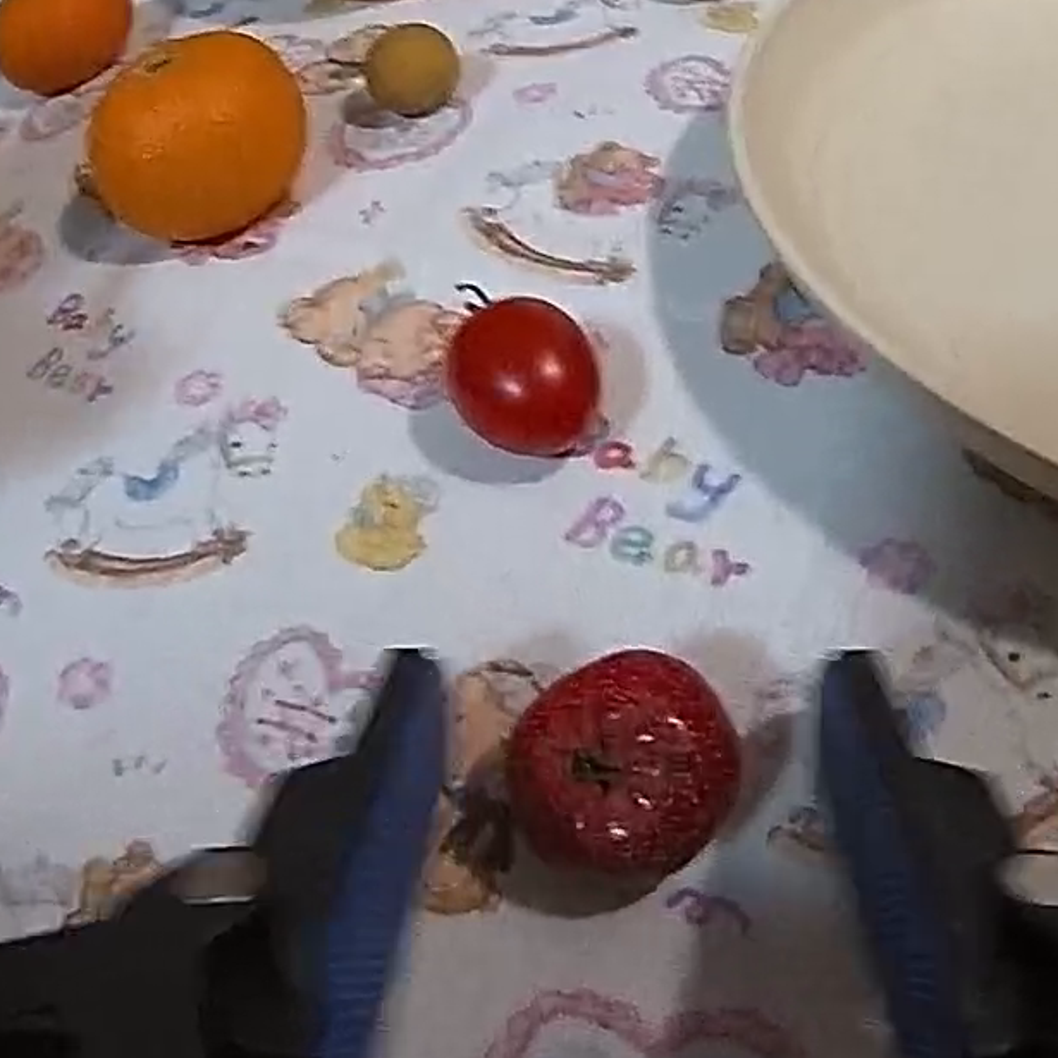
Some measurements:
<question>If the robot picked up the red tomato at (522,372), which horizontal direction would it need to carry it to reach the teddy-bear print cloth at (215,535)?
(A) left (B) right</question>
<answer>(A) left</answer>
<question>In this wrist-camera image, is the small red fruit at (627,768) closer to the camera than the teddy-bear print cloth at (215,535) or farther from it?
(A) farther (B) closer</question>
<answer>(B) closer</answer>
<question>For the teddy-bear print cloth at (215,535) to reach the red tomato at (522,372), which vertical direction in the image does it need to move?
(A) down (B) up</question>
<answer>(B) up</answer>
<question>Given that the teddy-bear print cloth at (215,535) won't move, must the small red fruit at (627,768) go left or right to reach it?
(A) left (B) right</question>
<answer>(A) left</answer>
<question>I need to know whether the red tomato at (522,372) is narrow enough for fingers that open to 0.43 in. Is it?
(A) No (B) Yes</question>
<answer>(A) No</answer>
<question>When the teddy-bear print cloth at (215,535) is moved to the small red fruit at (627,768), is the motion up or down in the image?
(A) up (B) down</question>
<answer>(B) down</answer>
